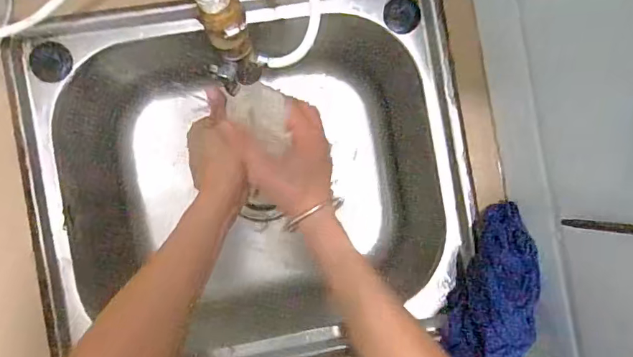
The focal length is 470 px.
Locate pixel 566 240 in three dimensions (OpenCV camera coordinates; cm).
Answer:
(21.6, 5.3, 40.0)

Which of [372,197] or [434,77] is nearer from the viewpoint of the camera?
[434,77]

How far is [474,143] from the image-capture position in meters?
0.491

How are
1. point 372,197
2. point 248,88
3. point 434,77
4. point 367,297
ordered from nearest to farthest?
point 367,297 → point 248,88 → point 434,77 → point 372,197

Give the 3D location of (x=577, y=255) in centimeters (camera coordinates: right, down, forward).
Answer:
(21.9, 6.4, 38.8)

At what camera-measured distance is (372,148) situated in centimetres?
66.2

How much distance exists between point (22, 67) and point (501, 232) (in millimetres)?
505

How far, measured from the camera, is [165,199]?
2.132ft

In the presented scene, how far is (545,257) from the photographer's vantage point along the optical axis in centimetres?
43.5

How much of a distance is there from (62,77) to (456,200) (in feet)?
1.396

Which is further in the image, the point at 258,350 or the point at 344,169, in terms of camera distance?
the point at 344,169

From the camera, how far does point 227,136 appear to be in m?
0.443

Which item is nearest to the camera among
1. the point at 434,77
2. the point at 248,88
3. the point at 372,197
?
the point at 248,88

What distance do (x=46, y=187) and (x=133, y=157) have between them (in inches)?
6.34

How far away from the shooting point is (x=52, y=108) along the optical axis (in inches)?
18.82

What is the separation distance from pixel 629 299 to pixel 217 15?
1.177ft

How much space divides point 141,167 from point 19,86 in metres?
0.188

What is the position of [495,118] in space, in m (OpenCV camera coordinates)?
(0.187, -0.063, 0.486)

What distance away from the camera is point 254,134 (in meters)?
0.444

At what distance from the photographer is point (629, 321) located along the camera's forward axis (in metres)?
0.339

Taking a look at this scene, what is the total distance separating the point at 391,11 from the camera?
0.502m

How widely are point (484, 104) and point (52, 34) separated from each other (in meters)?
0.440

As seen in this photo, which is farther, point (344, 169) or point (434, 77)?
point (344, 169)
